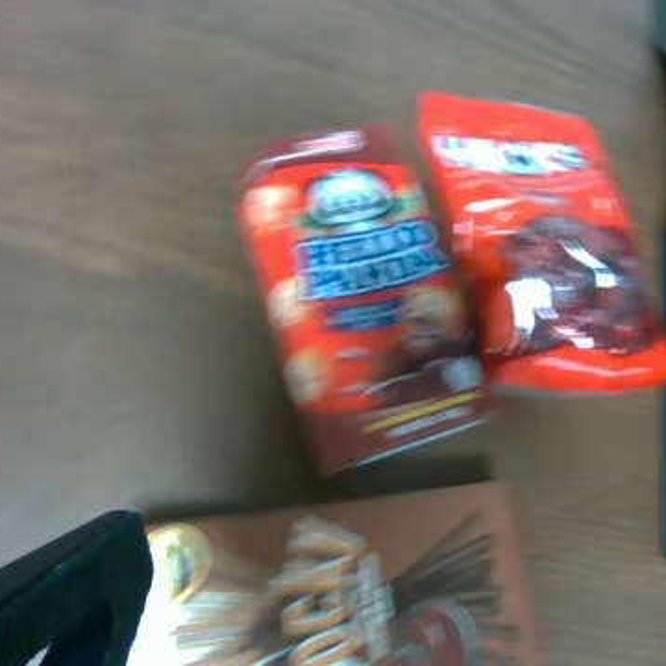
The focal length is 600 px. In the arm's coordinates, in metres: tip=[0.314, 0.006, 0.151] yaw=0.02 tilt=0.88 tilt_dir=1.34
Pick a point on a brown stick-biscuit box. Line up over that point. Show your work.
Brown stick-biscuit box: at (333, 583)
Where the gripper would land: (308, 562)
Offset right in the image ≈ 0.010 m
Offset up in the image ≈ -0.007 m
Image right, in the arm's axes = (cos(yaw), sin(yaw)) = (cos(0.02), sin(0.02)) = (1.000, 0.020)
Image up, in the arm's axes = (-sin(yaw), cos(yaw)) = (-0.020, 1.000)
Move = offset right * image right + offset up * image up = 0.010 * (1.000, 0.020) + (-0.007) * (-0.020, 1.000) = (0.010, -0.007) m
Goal = tip + move = (0.314, 0.006) + (0.010, -0.007) = (0.324, -0.001) m
Distance to move = sqrt(0.010^2 + (-0.007)^2) = 0.012 m
Lined up to begin with (within 0.02 m)? 0.012 < 0.02, so yes
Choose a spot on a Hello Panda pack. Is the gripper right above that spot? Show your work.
Hello Panda pack: at (370, 322)
Where the gripper would land: (308, 562)
Offset right in the image ≈ 0.016 m
Offset up in the image ≈ 0.089 m
Image right, in the arm's axes = (cos(yaw), sin(yaw)) = (cos(0.02), sin(0.02)) = (1.000, 0.020)
Image up, in the arm's axes = (-sin(yaw), cos(yaw)) = (-0.020, 1.000)
Move = offset right * image right + offset up * image up = 0.016 * (1.000, 0.020) + 0.089 * (-0.020, 1.000) = (0.014, 0.089) m
Goal = tip + move = (0.314, 0.006) + (0.014, 0.089) = (0.328, 0.095) m
Distance to move = sqrt(0.014^2 + 0.089^2) = 0.090 m
Lined up (within 0.02 m)? 0.090 >= 0.02, so no
